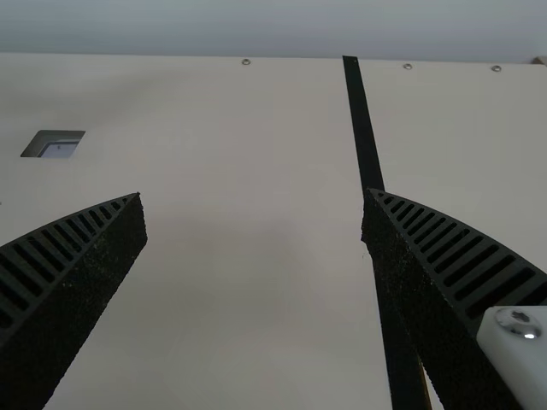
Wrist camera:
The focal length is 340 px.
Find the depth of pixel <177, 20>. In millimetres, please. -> 555 millimetres
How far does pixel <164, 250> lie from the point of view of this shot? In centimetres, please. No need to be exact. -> 32 centimetres
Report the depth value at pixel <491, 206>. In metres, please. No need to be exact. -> 0.35 metres
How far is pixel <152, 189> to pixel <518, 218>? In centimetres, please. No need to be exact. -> 38 centimetres
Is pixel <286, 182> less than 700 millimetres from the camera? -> yes
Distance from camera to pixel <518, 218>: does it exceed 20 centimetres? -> yes
